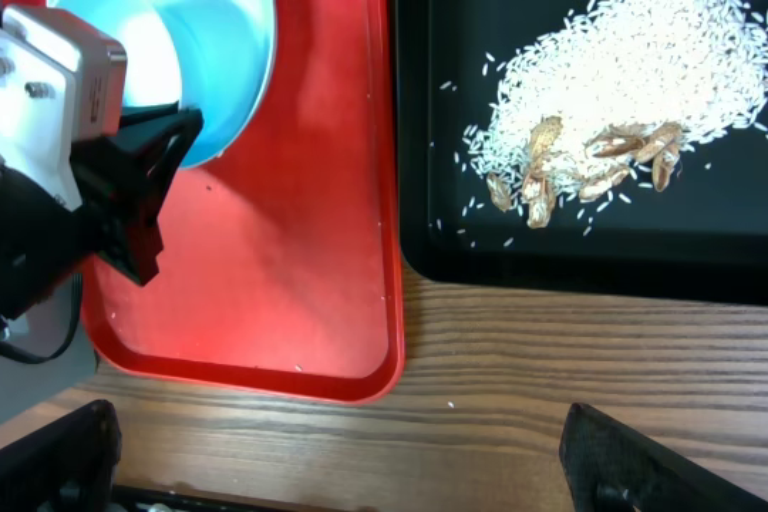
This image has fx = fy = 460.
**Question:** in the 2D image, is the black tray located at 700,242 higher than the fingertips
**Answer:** yes

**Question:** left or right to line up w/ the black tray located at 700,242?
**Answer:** right

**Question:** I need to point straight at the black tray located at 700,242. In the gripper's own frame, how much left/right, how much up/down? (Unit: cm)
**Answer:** right: 19.5 centimetres / down: 2.6 centimetres

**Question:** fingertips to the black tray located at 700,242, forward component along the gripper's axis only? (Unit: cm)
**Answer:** 15.9 centimetres

